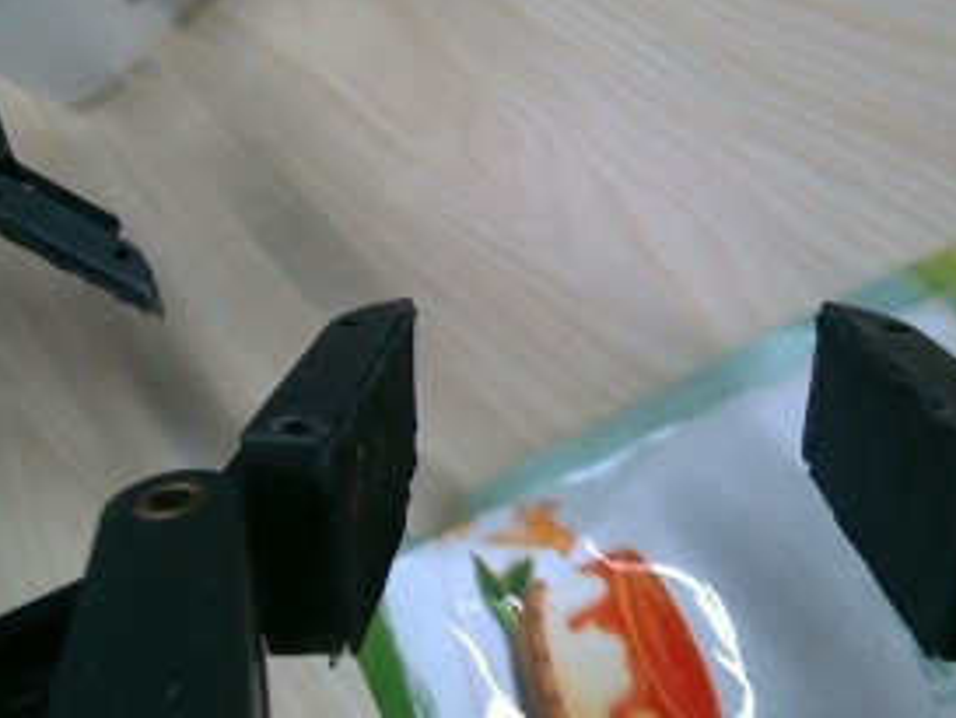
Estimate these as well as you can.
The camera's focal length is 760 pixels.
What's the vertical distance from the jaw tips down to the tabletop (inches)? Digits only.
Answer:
3.7
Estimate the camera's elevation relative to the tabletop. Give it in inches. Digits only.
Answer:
7.8
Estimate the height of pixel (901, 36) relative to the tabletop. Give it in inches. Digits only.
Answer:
0.0
